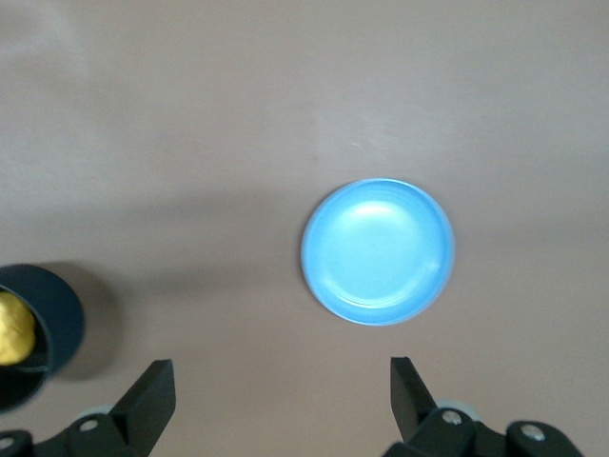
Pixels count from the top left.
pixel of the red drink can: not visible
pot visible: yep
